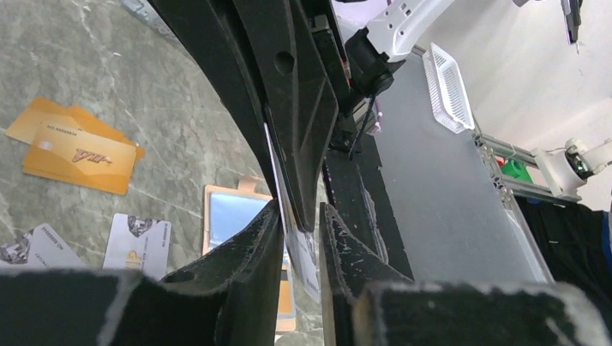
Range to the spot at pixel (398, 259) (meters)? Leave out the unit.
0.538
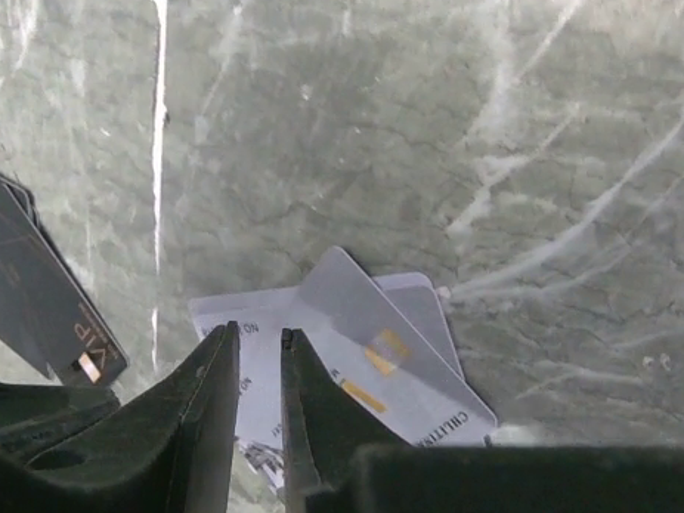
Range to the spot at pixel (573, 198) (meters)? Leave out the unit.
0.117
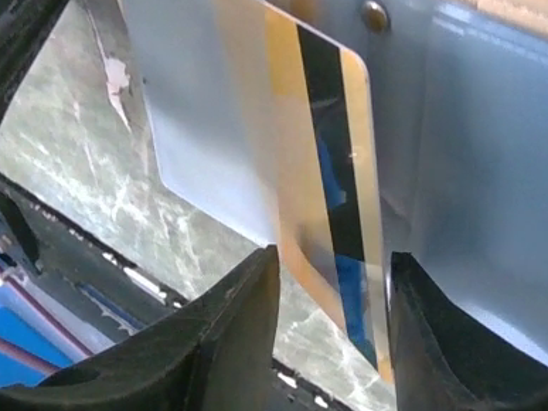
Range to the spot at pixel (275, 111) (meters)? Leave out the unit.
0.140
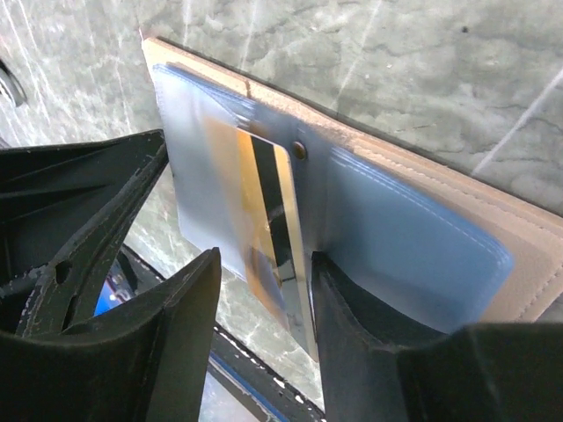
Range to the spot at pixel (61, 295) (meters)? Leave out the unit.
0.138
